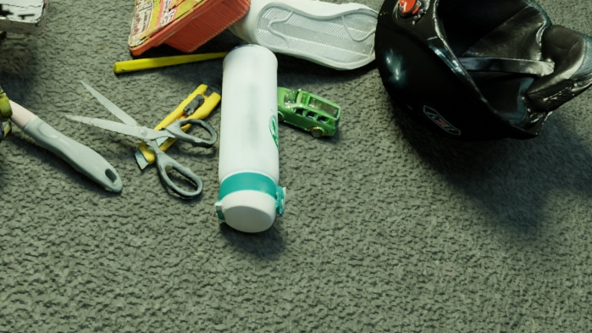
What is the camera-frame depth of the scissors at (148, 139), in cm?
83.9
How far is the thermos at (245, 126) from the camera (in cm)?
86.3
